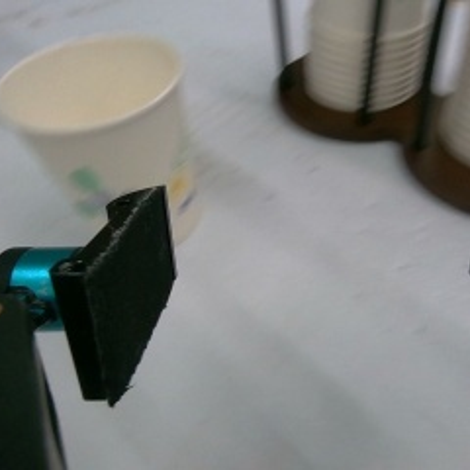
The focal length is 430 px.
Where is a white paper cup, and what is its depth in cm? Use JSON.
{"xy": [87, 98], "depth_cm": 19.7}
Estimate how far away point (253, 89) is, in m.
0.307
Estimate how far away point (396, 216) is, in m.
0.218
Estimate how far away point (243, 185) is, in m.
0.238
